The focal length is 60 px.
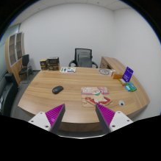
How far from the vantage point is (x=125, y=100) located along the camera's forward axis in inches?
18.94

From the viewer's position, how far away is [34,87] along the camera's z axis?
1.740 feet

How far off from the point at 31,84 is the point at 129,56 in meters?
1.777

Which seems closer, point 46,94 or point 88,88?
point 46,94

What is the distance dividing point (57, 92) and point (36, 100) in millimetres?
204

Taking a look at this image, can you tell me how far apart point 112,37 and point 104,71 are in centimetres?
144.3

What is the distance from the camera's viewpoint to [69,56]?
186.1cm

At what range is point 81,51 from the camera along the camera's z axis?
1463mm

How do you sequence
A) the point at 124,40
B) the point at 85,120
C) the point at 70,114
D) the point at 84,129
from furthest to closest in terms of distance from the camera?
the point at 124,40 → the point at 84,129 → the point at 70,114 → the point at 85,120

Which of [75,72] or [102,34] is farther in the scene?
[102,34]

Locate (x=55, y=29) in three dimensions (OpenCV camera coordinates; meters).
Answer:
(-0.734, -1.482, 1.310)

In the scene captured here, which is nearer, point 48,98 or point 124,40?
point 48,98

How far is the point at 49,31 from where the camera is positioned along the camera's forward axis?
1.310 meters

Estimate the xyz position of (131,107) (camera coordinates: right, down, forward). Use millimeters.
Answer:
(488, 258, 412)

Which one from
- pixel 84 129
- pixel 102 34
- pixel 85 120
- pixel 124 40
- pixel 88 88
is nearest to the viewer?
pixel 85 120

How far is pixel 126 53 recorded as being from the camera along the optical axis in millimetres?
1089

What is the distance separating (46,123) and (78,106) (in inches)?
15.79

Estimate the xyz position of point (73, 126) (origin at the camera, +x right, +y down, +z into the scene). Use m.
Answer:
(-0.063, 0.430, 0.492)

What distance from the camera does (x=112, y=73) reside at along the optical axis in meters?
0.764

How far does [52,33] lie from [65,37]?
1.425 ft

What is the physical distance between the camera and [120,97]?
0.519 metres

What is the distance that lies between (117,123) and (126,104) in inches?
22.08

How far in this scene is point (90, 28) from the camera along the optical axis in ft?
4.376
